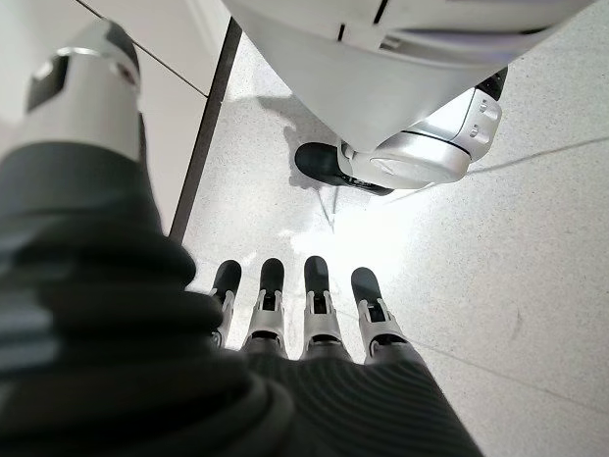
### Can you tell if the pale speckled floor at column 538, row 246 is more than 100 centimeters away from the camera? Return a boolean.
false

